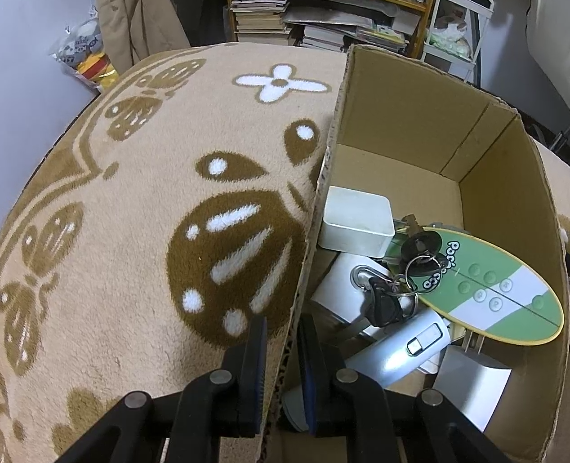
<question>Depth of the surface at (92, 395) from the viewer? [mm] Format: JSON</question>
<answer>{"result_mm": 151}</answer>
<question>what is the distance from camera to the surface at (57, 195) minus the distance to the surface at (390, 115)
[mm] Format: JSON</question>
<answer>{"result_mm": 47}</answer>
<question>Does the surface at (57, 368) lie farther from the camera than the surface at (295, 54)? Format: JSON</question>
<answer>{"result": false}</answer>
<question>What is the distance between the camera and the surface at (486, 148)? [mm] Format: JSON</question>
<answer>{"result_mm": 190}</answer>
